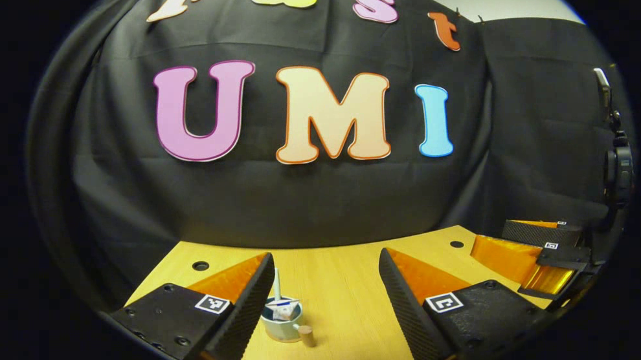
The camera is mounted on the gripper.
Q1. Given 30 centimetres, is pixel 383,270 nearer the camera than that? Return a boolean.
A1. true

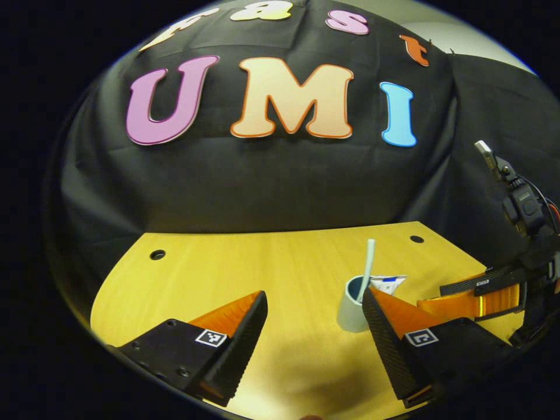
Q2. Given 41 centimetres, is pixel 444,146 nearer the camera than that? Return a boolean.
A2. false

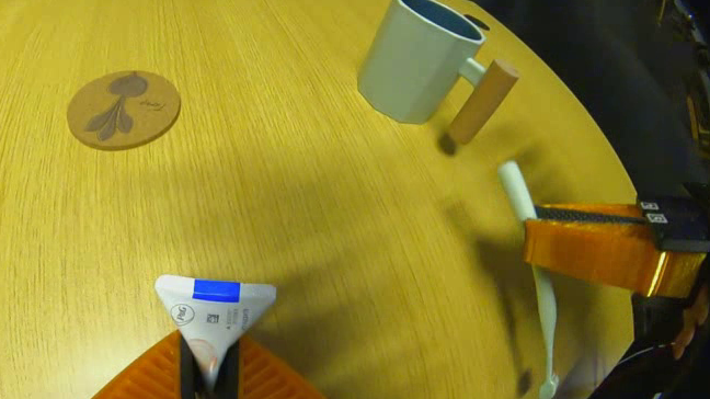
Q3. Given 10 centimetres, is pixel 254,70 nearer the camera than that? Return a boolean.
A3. false

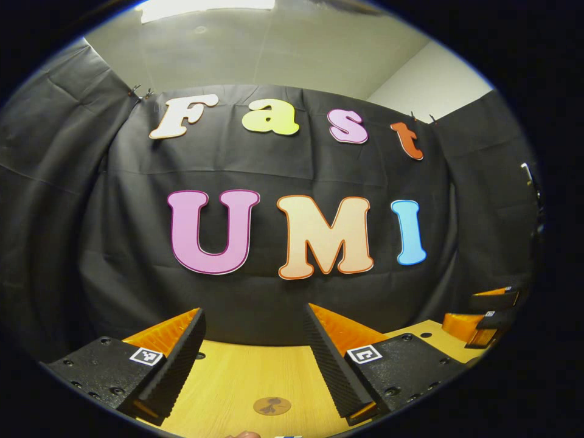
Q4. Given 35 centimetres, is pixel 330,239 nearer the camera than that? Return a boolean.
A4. false

